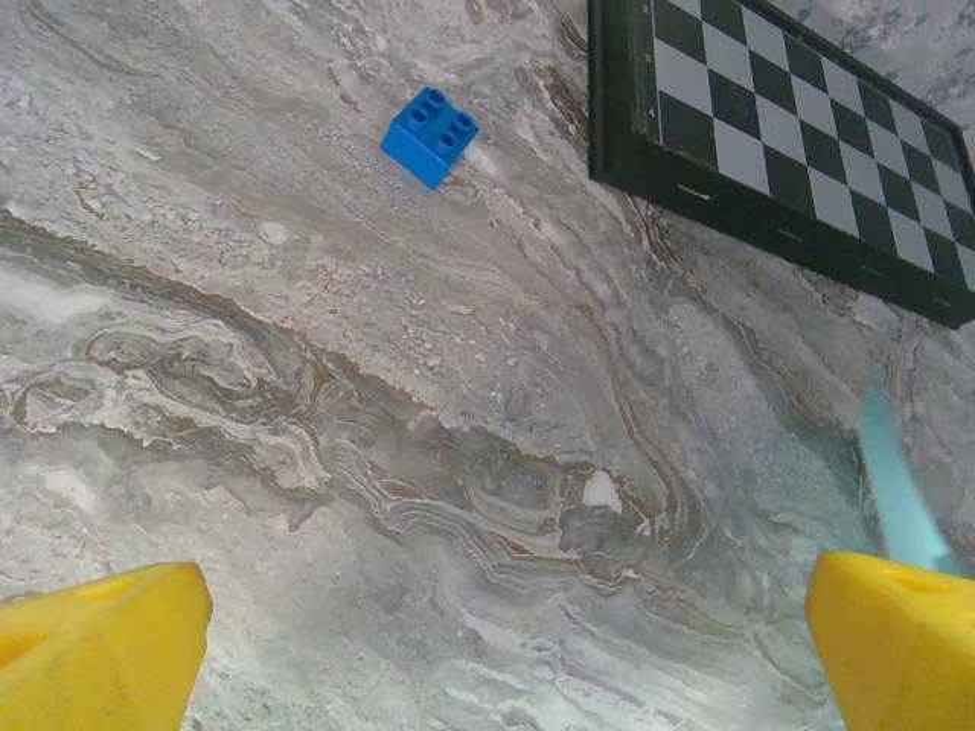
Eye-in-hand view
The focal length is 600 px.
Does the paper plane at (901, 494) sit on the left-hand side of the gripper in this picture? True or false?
False
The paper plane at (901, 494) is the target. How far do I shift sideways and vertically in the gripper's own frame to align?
You'd move 0.251 metres to the right and 0.160 metres down.
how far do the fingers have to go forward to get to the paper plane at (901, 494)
The paper plane at (901, 494) is 0.234 metres ahead.
